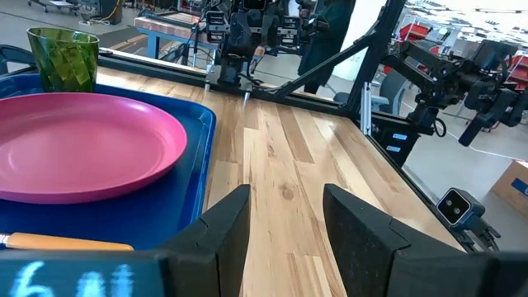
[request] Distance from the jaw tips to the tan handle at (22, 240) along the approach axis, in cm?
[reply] 8.5 cm
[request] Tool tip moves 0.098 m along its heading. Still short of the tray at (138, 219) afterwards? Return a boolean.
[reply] True
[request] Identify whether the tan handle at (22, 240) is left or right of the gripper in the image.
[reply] Left
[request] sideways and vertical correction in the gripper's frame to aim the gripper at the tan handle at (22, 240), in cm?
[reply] Left by 21.3 cm; down by 9.0 cm
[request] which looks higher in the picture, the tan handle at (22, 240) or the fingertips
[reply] The fingertips
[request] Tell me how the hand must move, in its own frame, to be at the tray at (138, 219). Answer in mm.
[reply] Left by 147 mm; down by 110 mm; forward by 144 mm
